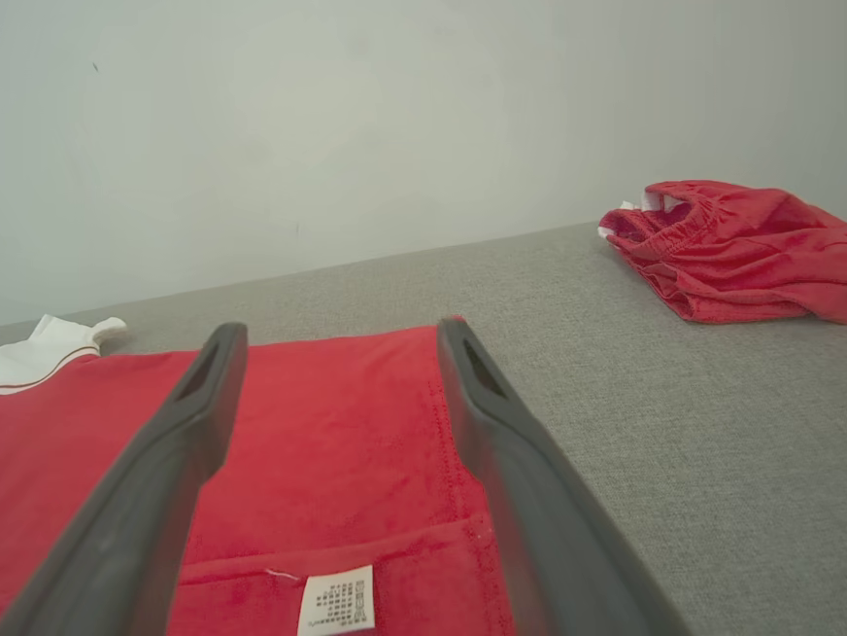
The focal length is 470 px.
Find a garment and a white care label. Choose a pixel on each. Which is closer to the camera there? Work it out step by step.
Garment: at (740, 253), depth ≈ 28.7 cm
White care label: at (339, 603), depth ≈ 16.6 cm
Depths: 16.6 < 28.7
Answer: white care label
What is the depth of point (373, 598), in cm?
16.9
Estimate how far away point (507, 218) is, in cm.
62.9
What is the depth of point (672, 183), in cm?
34.9
